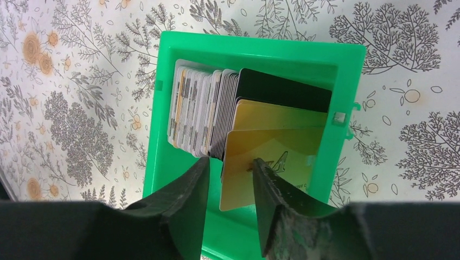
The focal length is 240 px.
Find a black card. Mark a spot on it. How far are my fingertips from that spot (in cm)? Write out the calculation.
Where the fingertips would meet: pixel (231, 161), depth ≈ 14.9 cm
Black card: pixel (282, 92), depth ≈ 15.0 cm
Forward = object depth - fingertip depth = 15.0 - 14.9 = 0.1 cm
Right of the fingertips ≈ 3.3 cm
Down from the fingertips ≈ -4.4 cm
Straight-line distance = √(forward² + right² + down²) = √(0.1² + 3.3² + (-4.4)²) = 5.5 cm
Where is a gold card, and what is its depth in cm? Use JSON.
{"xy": [282, 157], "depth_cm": 15.8}
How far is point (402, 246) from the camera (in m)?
0.03
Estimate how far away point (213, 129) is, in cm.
14.5
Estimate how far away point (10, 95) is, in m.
0.38
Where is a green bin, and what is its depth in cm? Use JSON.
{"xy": [261, 43], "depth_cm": 12.4}
